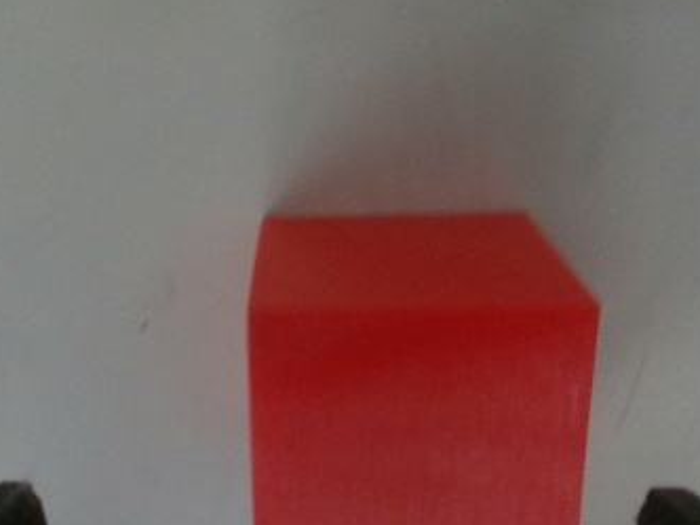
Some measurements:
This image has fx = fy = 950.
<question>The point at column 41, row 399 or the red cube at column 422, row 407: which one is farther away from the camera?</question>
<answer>the point at column 41, row 399</answer>
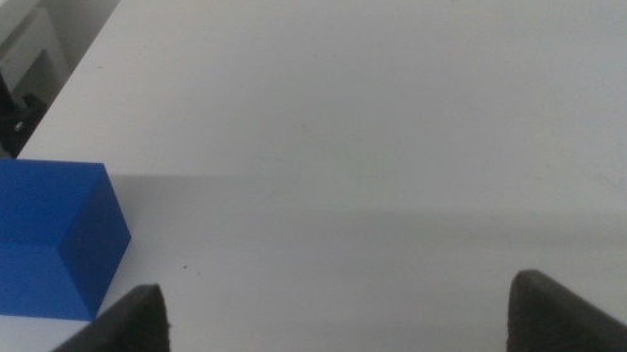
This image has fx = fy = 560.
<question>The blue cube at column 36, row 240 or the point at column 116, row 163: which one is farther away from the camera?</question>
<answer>the point at column 116, row 163</answer>
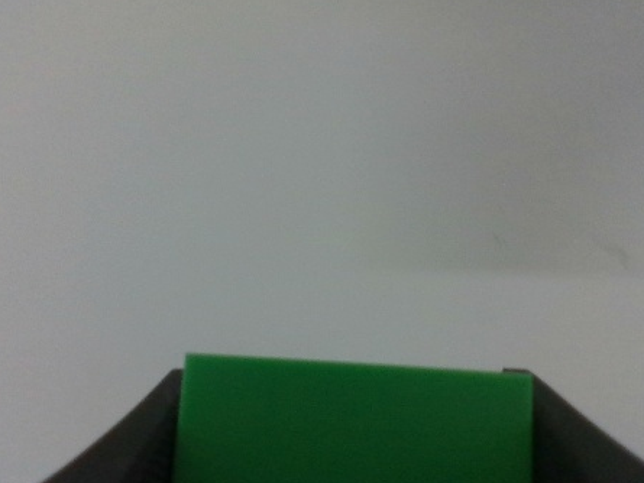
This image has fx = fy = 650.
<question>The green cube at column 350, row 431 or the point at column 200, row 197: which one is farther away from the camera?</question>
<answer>the point at column 200, row 197</answer>
